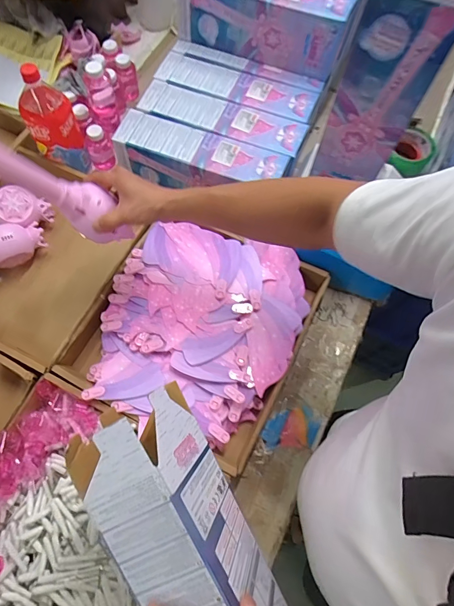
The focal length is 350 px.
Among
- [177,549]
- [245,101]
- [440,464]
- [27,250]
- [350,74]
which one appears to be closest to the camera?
[440,464]

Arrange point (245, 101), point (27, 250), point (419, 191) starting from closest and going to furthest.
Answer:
1. point (419, 191)
2. point (27, 250)
3. point (245, 101)

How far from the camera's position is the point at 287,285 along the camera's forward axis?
2.094 ft

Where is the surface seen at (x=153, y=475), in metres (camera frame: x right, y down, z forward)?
(-0.070, 0.163, 0.313)

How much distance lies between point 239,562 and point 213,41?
3.064 ft

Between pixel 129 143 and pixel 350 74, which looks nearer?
pixel 350 74

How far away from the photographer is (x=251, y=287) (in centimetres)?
62.9

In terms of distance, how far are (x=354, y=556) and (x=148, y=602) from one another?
19.7 centimetres

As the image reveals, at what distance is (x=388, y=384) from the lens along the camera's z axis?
4.461 ft

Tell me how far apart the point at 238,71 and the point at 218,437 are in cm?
74.3

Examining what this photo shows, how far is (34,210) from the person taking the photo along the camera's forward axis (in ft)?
2.178

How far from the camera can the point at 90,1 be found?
2.916 ft

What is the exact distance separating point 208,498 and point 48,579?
0.924ft

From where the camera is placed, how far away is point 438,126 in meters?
0.934

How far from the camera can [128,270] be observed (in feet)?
2.059

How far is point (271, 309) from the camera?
62.1 centimetres

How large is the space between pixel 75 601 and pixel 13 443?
0.755 ft

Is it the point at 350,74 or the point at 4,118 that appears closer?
the point at 350,74

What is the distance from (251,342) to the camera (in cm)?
58.6

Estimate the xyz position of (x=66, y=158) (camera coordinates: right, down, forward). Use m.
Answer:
(-0.335, -0.296, 0.711)

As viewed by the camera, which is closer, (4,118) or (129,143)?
(129,143)

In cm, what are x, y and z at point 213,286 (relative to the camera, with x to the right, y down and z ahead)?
(-2.8, -2.6, 62.0)

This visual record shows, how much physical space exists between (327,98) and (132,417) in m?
0.836
